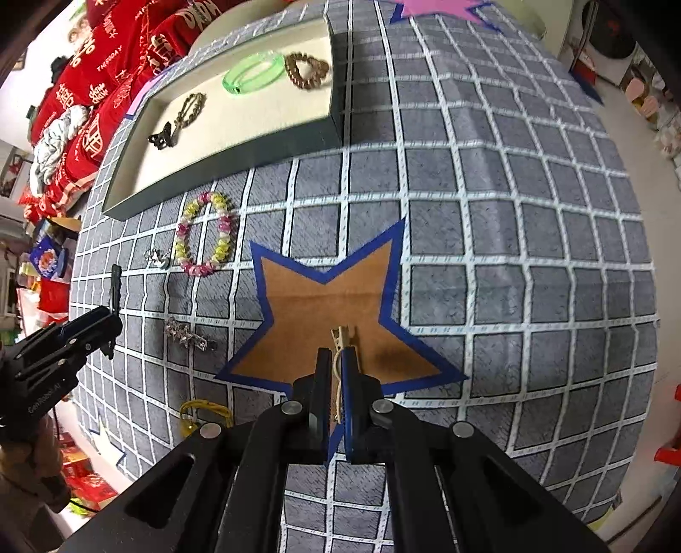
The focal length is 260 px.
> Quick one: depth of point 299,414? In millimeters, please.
Estimated at 69 mm.
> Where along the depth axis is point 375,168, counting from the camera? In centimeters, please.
That's 16.4 cm.
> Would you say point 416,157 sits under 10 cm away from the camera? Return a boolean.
false
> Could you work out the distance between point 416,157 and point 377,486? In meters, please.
0.223 m or so.
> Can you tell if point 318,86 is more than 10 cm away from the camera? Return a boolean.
true
